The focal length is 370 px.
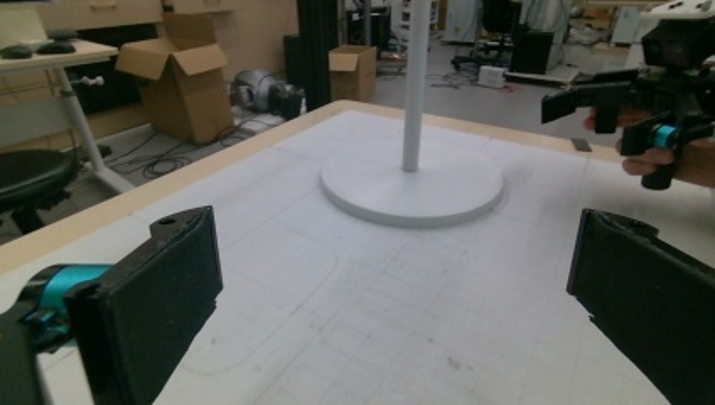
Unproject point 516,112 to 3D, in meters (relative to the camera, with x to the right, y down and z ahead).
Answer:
(1.108, -0.628, 2.541)

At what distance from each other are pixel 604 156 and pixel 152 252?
0.587 m

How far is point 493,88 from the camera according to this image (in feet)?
10.009

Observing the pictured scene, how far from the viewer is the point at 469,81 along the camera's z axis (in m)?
3.276

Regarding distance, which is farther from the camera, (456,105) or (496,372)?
(456,105)

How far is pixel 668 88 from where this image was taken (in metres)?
0.285

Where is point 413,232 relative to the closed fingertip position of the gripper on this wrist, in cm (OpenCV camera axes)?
(4.3, 2.0, 23.1)

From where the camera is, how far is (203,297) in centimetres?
8.5

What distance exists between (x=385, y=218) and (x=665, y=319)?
288 millimetres

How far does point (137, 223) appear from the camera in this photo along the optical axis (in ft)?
1.192

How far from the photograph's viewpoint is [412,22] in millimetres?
349

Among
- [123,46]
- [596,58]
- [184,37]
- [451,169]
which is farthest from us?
[596,58]

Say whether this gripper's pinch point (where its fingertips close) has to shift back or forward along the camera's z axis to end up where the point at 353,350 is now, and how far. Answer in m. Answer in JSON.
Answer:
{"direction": "forward", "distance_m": 0.123}

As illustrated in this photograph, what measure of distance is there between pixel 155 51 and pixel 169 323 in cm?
225.7

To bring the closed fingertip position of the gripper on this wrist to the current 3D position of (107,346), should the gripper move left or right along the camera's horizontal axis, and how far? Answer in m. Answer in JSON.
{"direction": "left", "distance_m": 0.048}

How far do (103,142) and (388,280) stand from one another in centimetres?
249.7

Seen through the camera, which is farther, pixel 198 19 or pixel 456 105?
pixel 456 105

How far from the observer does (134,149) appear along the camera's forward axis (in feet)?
6.911

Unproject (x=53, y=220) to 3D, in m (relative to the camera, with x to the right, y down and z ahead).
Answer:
(-1.237, 0.073, 1.474)

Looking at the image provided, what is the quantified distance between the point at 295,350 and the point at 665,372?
0.207 m

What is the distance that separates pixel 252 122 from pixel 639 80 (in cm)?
228.3

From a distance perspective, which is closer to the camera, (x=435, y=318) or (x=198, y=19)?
(x=435, y=318)

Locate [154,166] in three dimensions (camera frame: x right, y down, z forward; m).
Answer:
(-1.068, -0.190, 1.914)

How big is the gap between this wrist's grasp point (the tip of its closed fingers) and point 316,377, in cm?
15.0

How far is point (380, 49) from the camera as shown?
4.090m

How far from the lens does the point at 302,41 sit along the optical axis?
1346 mm

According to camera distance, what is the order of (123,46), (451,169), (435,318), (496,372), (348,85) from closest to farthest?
(496,372) → (435,318) → (451,169) → (123,46) → (348,85)
